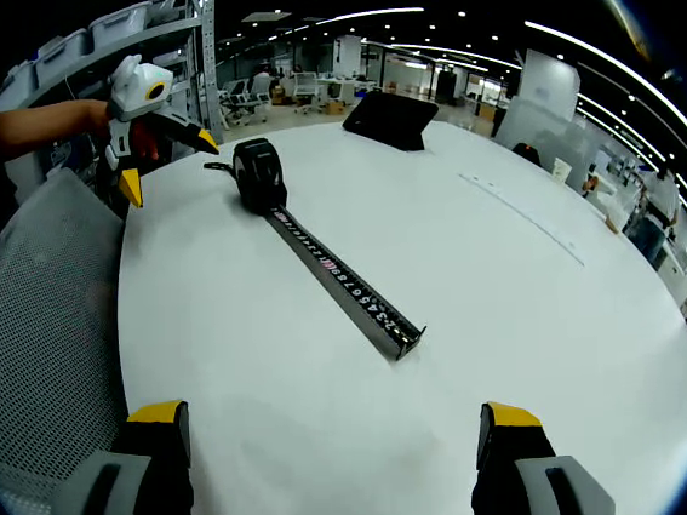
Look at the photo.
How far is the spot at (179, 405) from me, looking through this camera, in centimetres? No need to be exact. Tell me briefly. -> It's 8 centimetres away.
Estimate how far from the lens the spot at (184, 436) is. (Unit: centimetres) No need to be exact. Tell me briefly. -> I'd estimate 7 centimetres.
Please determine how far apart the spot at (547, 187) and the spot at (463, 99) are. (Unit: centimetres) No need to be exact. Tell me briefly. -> The distance is about 553 centimetres.
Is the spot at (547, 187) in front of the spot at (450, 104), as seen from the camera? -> Yep.
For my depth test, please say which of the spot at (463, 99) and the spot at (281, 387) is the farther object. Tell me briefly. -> It would be the spot at (463, 99).
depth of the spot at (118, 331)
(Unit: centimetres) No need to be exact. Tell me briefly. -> About 17 centimetres.
